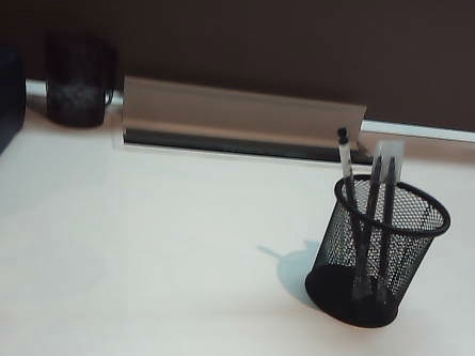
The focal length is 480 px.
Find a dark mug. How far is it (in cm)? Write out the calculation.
Position in the image: (80, 59)
Endpoints: (80, 32), (80, 126)
Size in pixels = 126 - 32 = 94 px
Real size ≈ 11.9 cm
Distance = focal length · real size / size in pixels = 480 · 11.9 / 94 = 60.8 cm
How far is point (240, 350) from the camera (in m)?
0.358
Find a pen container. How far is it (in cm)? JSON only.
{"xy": [391, 246], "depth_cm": 35.9}
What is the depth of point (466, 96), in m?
0.803
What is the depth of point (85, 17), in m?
0.629
